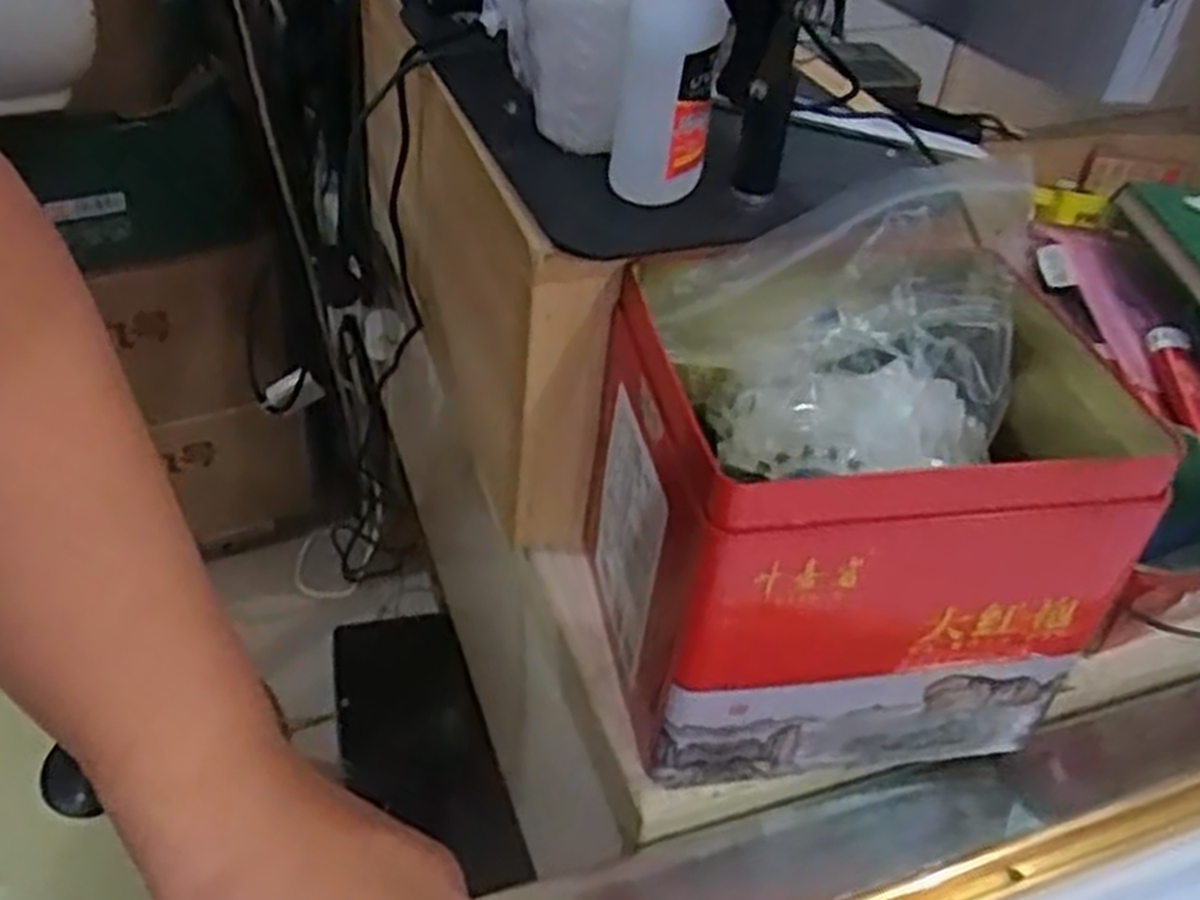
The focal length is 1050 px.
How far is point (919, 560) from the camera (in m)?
0.376
